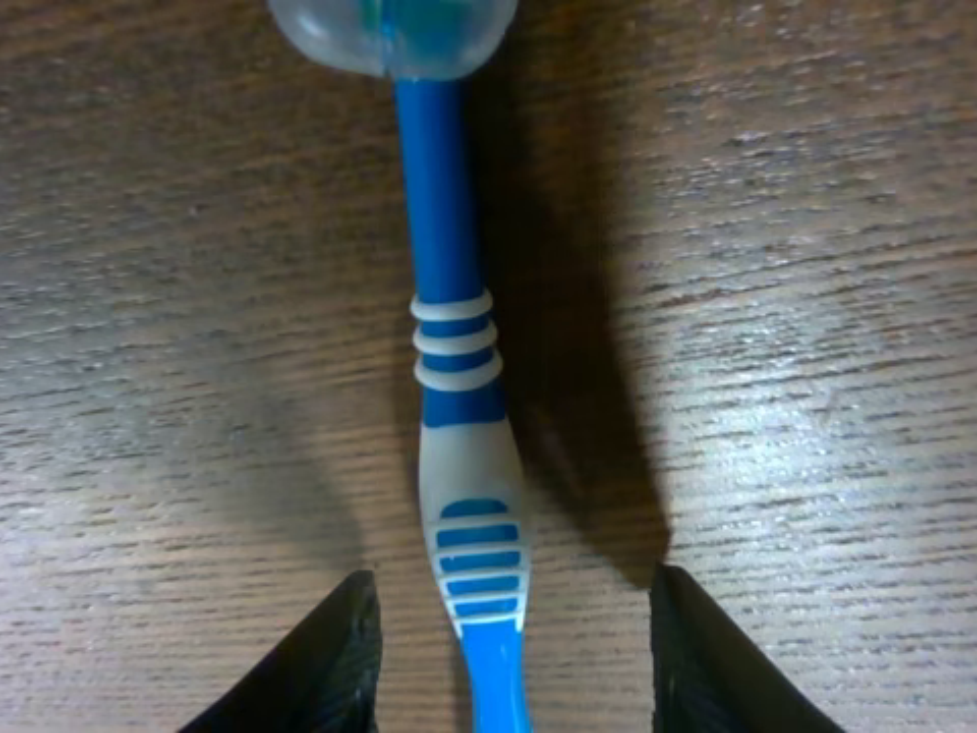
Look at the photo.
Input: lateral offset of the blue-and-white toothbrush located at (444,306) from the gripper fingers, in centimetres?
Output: Left: 0.5 cm
